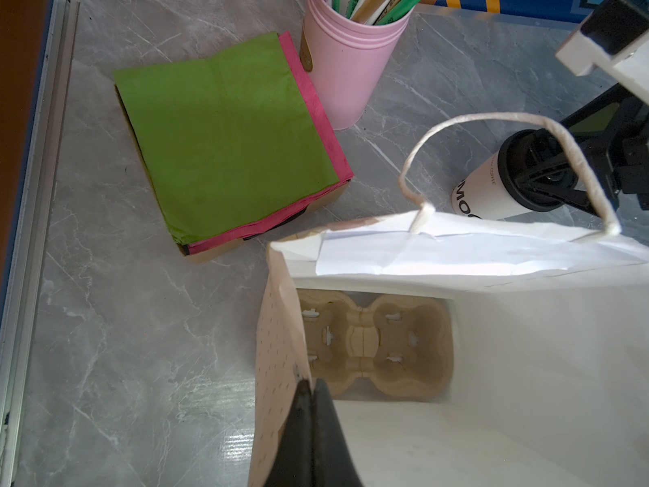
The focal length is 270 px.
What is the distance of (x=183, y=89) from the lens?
31.2 centimetres

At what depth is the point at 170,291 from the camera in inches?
12.62

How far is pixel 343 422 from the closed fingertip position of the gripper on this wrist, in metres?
0.206

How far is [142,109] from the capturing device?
0.296 m

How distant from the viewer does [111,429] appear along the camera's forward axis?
28.7 centimetres

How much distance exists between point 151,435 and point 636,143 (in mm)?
501

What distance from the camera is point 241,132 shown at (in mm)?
321

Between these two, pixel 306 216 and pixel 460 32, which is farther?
pixel 460 32

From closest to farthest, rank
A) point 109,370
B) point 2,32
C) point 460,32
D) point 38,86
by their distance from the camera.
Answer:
point 109,370 < point 2,32 < point 38,86 < point 460,32

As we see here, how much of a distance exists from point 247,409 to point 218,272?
15.4 cm

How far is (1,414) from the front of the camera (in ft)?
0.898

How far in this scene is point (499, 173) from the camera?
1.021 feet

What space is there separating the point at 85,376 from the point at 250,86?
361mm

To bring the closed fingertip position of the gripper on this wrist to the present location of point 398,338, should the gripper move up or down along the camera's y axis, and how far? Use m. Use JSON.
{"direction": "down", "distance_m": 0.058}

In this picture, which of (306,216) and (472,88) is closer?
(306,216)

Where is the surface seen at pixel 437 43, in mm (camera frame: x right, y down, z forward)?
(189, -316, 464)

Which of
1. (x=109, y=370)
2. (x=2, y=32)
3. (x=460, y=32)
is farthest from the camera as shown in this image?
(x=460, y=32)

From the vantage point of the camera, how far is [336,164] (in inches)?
12.78

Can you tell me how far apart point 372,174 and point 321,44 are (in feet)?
0.560

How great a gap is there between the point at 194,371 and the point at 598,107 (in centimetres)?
48.8

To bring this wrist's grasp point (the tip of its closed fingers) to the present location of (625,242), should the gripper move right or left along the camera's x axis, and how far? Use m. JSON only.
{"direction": "right", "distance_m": 0.158}

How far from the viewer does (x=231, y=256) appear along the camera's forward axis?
0.340m

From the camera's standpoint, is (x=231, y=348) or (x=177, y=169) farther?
(x=231, y=348)

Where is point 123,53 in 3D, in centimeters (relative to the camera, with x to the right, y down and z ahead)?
(-27.7, -24.5, 35.9)

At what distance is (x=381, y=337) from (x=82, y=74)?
1.646 feet

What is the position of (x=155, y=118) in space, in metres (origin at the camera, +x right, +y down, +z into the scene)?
(-0.193, -0.134, 0.301)

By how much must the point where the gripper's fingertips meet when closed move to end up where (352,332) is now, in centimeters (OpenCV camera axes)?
(3.7, 4.8, 22.9)
